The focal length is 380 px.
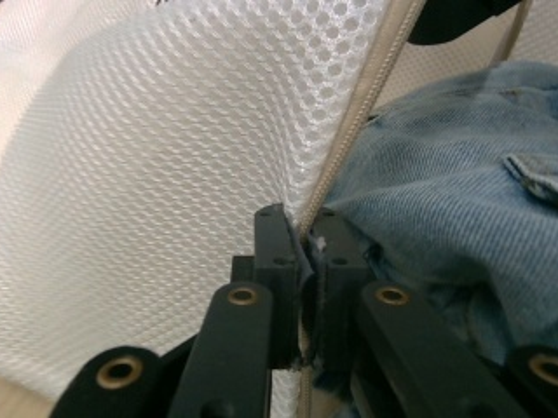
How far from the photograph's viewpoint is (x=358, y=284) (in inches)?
3.13

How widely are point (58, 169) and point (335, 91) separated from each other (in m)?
0.134

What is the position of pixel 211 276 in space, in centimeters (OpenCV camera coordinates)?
(-2.6, 2.6, 14.7)

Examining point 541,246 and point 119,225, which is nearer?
point 541,246

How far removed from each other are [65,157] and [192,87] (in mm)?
76

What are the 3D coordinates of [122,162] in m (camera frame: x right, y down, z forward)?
(-0.063, -0.019, 0.150)

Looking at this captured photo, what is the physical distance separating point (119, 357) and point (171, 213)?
92mm

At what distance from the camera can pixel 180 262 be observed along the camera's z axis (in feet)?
0.499

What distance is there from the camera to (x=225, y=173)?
0.441ft

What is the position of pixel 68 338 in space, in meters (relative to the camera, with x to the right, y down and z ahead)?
(-0.099, 0.061, 0.173)

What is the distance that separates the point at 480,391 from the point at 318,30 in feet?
0.278

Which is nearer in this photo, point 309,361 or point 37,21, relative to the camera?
point 309,361

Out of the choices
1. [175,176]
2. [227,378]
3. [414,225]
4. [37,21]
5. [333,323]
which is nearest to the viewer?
[227,378]

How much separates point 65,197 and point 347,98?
0.444 ft

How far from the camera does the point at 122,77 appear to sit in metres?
0.144

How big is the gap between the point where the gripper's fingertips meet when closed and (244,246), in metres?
0.029

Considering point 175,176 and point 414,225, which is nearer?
point 414,225

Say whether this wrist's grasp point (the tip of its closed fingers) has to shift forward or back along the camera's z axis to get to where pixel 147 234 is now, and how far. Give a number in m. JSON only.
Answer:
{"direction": "forward", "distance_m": 0.041}

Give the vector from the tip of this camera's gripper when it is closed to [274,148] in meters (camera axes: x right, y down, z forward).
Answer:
(-0.006, -0.026, 0.002)

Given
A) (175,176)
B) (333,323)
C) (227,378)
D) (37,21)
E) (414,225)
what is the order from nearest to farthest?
(227,378)
(333,323)
(414,225)
(175,176)
(37,21)

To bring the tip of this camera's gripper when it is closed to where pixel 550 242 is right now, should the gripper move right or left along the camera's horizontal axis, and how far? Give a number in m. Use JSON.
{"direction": "right", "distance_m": 0.057}

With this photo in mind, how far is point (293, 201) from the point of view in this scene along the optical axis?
0.348 feet

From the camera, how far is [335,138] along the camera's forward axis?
0.322ft

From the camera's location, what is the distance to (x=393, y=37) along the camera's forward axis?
0.089 metres

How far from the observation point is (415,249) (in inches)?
4.41

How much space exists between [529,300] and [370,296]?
46mm

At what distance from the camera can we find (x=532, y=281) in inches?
3.50
